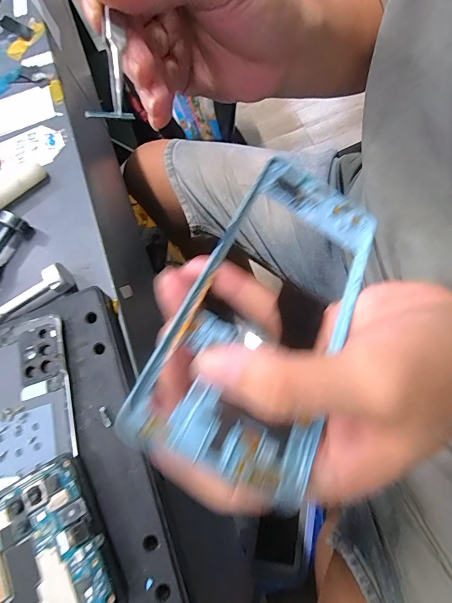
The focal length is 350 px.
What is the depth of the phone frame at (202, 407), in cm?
16.3
